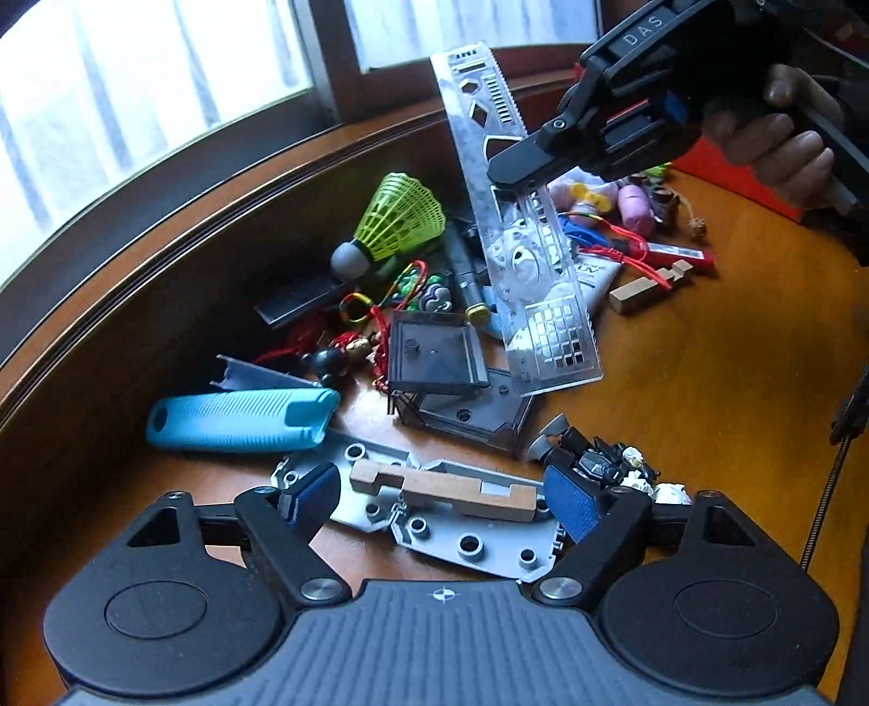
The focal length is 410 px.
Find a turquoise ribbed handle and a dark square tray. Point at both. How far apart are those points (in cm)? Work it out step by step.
Turquoise ribbed handle: at (239, 421), depth: about 19.6 cm
Dark square tray: at (434, 353), depth: about 21.8 cm
Difference across the image: about 11.0 cm
Depth difference = 21.8 - 19.6 = 2.2 cm
Total distance = sqrt(difference across the image^2 + depth difference^2) = sqrt(11.0^2 + 2.2^2) = 11.2 cm
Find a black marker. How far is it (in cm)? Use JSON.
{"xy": [466, 272], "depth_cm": 24.9}
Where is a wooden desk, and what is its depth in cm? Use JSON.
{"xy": [705, 391], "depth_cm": 18.9}
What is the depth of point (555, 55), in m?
0.54
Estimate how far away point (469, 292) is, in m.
0.23
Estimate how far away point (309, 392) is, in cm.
19.3
